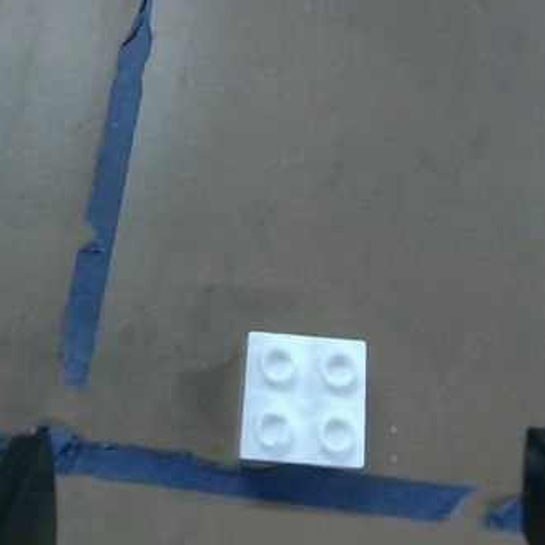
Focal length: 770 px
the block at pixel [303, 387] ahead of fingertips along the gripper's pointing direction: 4.0 centimetres
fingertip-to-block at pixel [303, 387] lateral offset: 0.7 centimetres to the right
